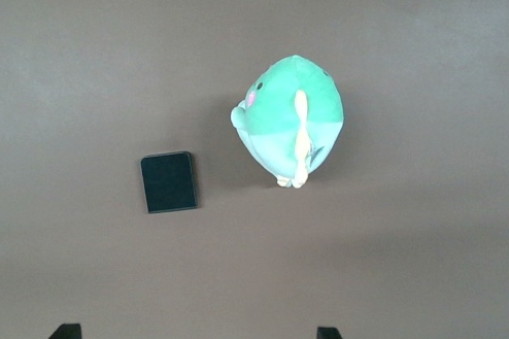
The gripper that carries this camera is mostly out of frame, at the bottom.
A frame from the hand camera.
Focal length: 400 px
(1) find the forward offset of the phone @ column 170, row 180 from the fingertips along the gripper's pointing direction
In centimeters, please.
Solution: 42.5 cm.
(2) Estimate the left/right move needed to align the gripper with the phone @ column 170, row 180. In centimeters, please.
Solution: Left: 7.1 cm.
